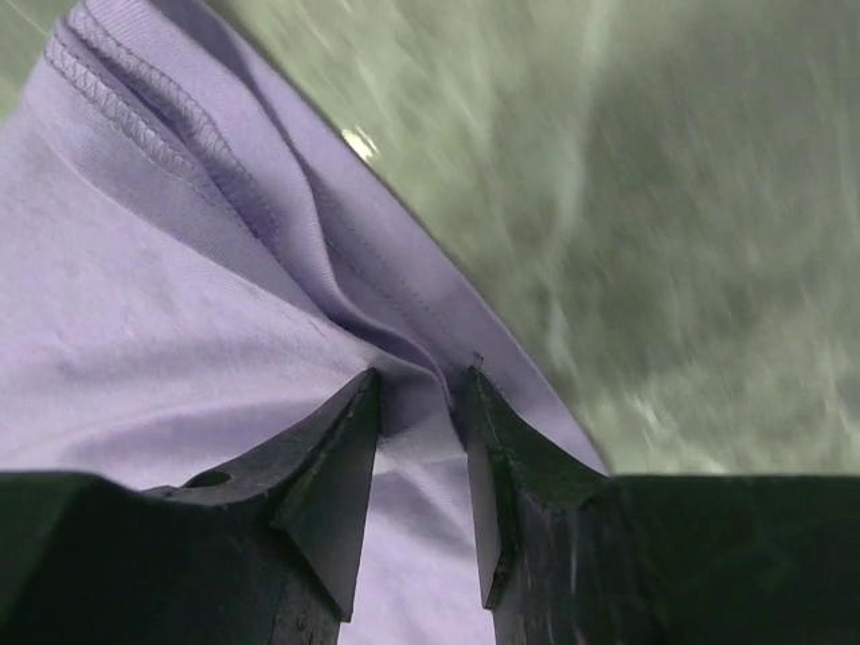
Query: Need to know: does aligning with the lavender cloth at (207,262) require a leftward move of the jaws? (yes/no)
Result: Yes
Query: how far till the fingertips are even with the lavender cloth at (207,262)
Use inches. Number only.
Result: 0.7
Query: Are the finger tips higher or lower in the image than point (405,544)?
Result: Higher
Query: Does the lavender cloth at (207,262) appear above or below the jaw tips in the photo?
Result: Above
